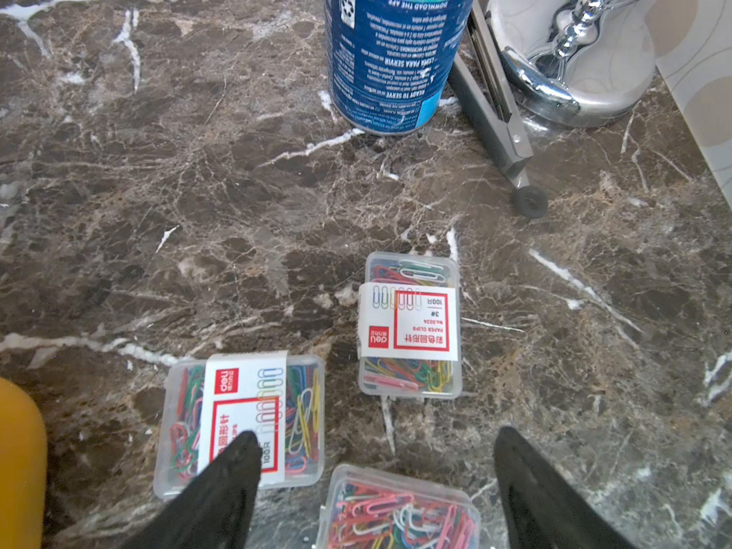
Query: What distance is the chrome hook stand @ 577,71 from the camera at (centimeters)?
Result: About 22.8 centimeters.
Query: What distance is there between the clip box @ 397,508 and the spot at 145,43 (centimeters)?
Result: About 31.4 centimeters.
Query: Is the camera more than 9 centimeters away from the blue-labelled can @ 391,62? Write 1 for yes and 0 for no.
Result: 1
Query: Of the clip box @ 397,508 and the spot at 480,232, which sits deeper in the scene?
Result: The spot at 480,232.
